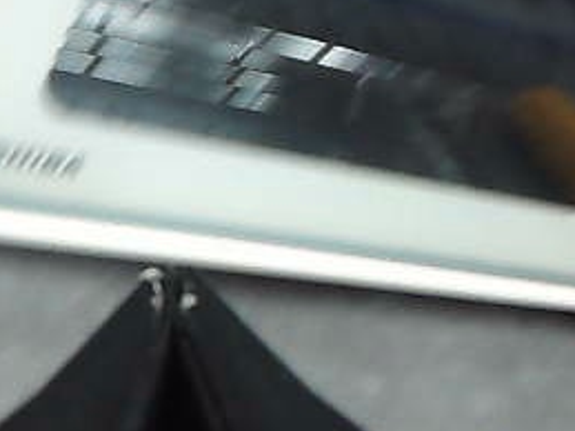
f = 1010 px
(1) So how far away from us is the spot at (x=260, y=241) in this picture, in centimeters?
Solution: 33.5 centimeters
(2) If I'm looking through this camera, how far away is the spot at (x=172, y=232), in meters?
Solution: 0.314 meters
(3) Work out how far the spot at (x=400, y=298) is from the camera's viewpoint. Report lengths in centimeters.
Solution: 41.7 centimeters
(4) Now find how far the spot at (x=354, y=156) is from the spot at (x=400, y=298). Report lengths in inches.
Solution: 4.3 inches
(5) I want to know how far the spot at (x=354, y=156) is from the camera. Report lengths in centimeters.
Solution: 32.4 centimeters
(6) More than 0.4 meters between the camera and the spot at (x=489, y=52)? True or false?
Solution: false
